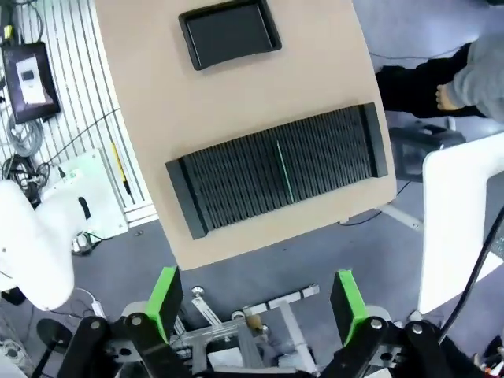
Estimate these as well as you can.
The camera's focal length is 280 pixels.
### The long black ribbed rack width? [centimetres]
About 18 cm

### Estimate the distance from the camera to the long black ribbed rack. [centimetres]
About 61 cm

